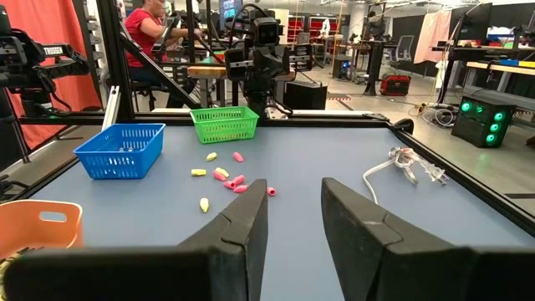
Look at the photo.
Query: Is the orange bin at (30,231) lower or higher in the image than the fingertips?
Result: Lower.
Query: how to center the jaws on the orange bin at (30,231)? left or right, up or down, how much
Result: Left 0.278m; down 0.138m.
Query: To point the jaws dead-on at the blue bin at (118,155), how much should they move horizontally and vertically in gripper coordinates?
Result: Left 0.254m; down 0.108m.
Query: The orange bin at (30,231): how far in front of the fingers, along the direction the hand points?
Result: 0.157m.
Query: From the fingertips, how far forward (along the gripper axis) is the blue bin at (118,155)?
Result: 0.315m.
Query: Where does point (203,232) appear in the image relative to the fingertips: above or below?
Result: Below.
